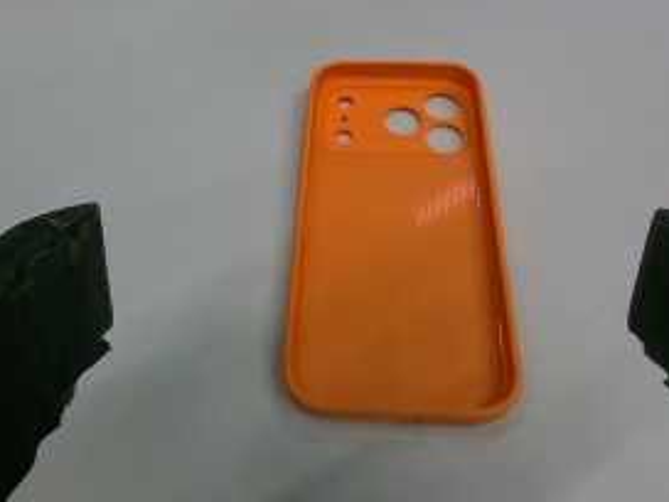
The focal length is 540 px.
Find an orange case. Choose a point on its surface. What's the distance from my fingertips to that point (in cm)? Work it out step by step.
Where the fingertips would meet: at (365, 243), depth ≈ 11.4 cm
Orange case: at (402, 348), depth ≈ 17.9 cm
Ahead = object depth - fingertip depth = 17.9 - 11.4 = 6.5 cm
Right of the fingertips ≈ 1.8 cm
Down from the fingertips ≈ 4.0 cm
Distance = √(ahead² + right² + down²) = √(6.5² + 1.8² + 4.0²) = 7.8 cm
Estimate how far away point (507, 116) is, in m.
0.24
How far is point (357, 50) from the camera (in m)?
0.27
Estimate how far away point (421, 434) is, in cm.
16.4
